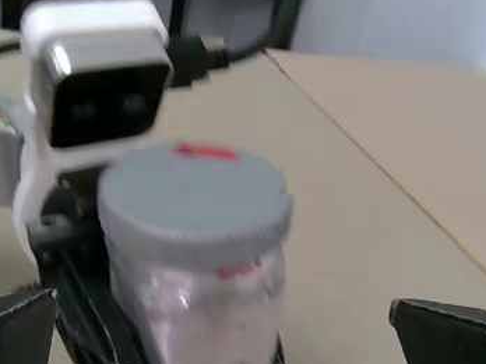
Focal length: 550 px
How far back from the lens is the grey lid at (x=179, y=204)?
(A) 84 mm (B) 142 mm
(B) 142 mm
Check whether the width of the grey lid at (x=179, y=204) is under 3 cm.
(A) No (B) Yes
(A) No
